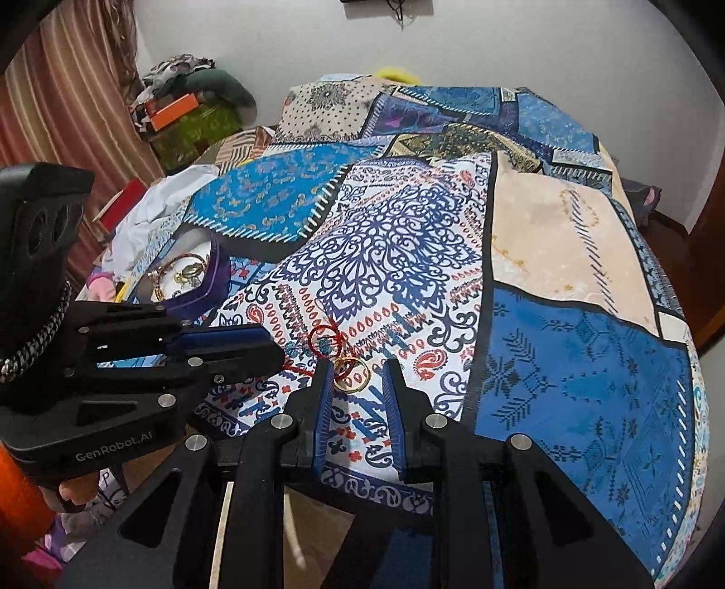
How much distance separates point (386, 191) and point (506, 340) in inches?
6.62

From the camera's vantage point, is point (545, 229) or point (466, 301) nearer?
point (466, 301)

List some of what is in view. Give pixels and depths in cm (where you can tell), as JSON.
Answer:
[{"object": "gold ring", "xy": [352, 374]}, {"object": "patchwork bedspread", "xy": [567, 363], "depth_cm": 11.4}, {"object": "red cord bracelet", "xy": [324, 341]}]

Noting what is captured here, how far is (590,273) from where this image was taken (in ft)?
0.513

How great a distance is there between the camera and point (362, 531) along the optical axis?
73mm

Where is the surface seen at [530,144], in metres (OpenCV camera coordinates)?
(0.345, -0.303, 0.402)

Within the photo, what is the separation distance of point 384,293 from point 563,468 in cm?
12.9

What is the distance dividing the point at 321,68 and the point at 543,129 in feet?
4.084

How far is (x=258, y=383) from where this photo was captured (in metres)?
0.138

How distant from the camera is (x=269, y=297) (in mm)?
172

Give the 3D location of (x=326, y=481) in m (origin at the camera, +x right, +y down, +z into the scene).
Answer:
(-0.010, 0.070, 0.092)

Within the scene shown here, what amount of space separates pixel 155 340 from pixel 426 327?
0.477ft

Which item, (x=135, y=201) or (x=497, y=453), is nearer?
(x=497, y=453)

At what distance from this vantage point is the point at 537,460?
54mm

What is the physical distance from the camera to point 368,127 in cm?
51.9

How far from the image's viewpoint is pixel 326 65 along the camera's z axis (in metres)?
1.083

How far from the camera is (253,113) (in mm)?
1426

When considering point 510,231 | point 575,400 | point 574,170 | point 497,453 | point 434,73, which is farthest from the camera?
point 434,73
